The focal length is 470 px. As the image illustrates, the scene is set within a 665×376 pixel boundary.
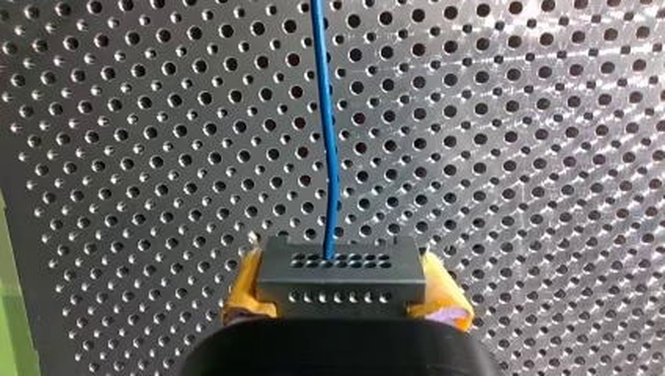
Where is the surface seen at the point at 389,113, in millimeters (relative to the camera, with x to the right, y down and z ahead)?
(37, -59, 316)

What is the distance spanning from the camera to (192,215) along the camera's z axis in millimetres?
338

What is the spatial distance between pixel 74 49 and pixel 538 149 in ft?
1.024

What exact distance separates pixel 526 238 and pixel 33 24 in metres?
0.358

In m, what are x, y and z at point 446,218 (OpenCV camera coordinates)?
(0.079, 0.012, 0.335)

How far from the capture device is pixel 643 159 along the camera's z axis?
321 millimetres

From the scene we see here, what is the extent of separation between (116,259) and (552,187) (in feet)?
1.034

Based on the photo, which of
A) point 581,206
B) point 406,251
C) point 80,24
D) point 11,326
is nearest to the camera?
point 406,251

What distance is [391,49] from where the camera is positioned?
30.5cm

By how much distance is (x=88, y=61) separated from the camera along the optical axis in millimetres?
307

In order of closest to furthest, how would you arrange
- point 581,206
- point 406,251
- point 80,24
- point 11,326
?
1. point 406,251
2. point 80,24
3. point 581,206
4. point 11,326

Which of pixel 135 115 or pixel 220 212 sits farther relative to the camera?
pixel 220 212

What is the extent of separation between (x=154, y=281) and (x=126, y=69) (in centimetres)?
15.2

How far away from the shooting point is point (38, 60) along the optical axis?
305mm

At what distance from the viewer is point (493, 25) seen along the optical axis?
0.297 meters

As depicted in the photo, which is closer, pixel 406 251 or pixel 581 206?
pixel 406 251

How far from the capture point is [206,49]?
0.302m

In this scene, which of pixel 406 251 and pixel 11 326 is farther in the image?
pixel 11 326

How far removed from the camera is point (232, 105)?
313 mm

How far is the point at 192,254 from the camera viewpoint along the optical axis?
349 millimetres

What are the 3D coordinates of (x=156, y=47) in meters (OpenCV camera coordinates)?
(-0.114, -0.098, 0.302)

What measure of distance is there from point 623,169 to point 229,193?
10.67 inches

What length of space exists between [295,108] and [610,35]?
0.205 meters
